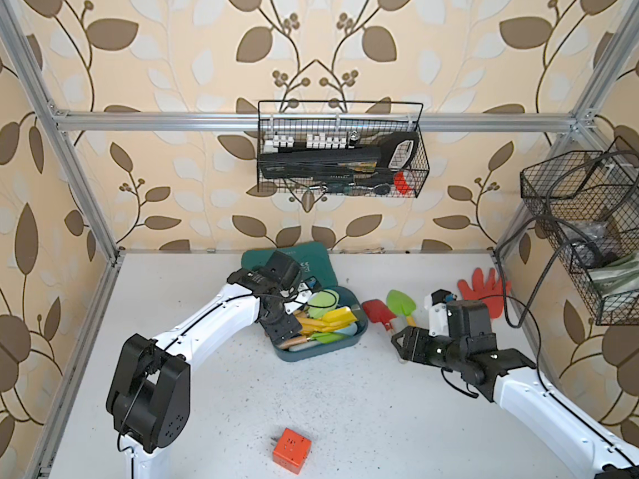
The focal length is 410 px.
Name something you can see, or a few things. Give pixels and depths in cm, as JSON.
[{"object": "green toy shovel", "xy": [402, 304], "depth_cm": 108.0}, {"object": "red toy shovel", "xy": [375, 310], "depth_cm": 108.8}, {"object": "red rubber glove", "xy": [480, 289], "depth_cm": 114.1}, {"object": "orange cube", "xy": [291, 450], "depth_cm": 80.8}]
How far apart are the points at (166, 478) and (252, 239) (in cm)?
75.7
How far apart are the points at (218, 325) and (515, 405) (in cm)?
42.3
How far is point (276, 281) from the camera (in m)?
0.722
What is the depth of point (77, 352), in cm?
107.3
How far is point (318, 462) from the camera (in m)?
0.850
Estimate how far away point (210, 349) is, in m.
0.566
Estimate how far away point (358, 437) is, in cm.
88.3
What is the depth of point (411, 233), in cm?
120.4
